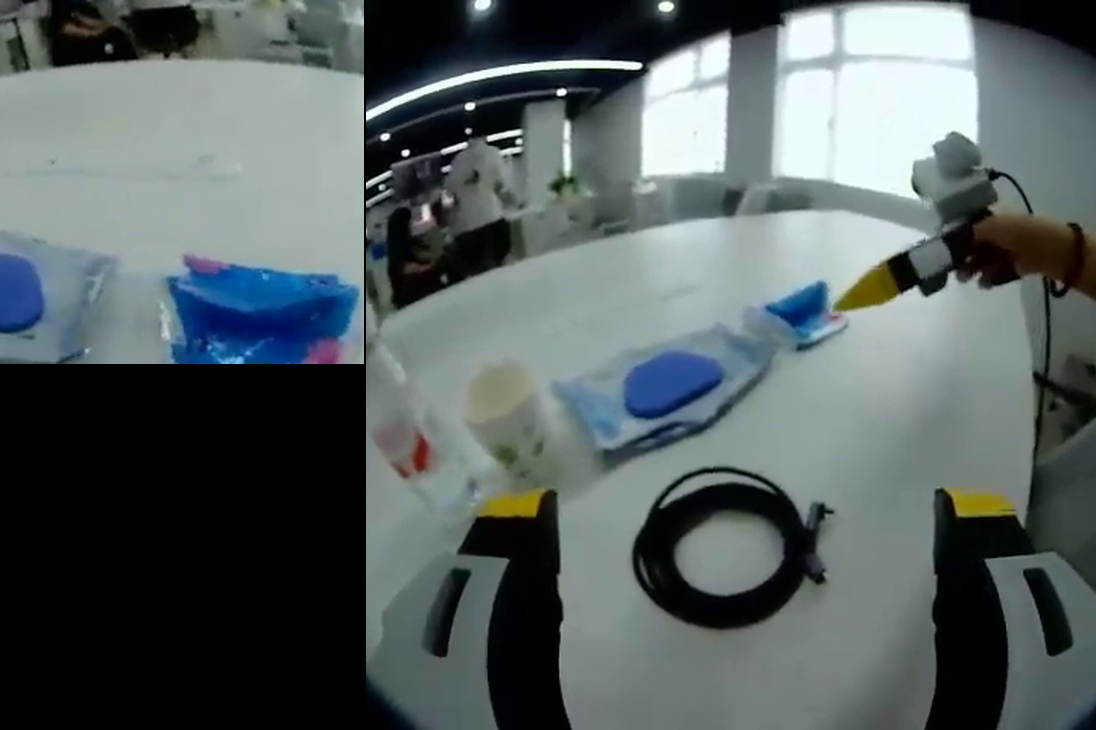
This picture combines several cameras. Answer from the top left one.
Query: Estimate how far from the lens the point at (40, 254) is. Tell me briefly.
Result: In this image, the depth of the point at (40, 254) is roughly 11 inches.
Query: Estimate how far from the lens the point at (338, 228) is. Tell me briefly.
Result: In this image, the depth of the point at (338, 228) is roughly 13 inches.
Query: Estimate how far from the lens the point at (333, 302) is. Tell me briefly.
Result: In this image, the depth of the point at (333, 302) is roughly 8 inches.
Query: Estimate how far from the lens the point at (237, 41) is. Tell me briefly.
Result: In this image, the depth of the point at (237, 41) is roughly 111 inches.
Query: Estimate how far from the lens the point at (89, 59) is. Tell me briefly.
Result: In this image, the depth of the point at (89, 59) is roughly 89 inches.
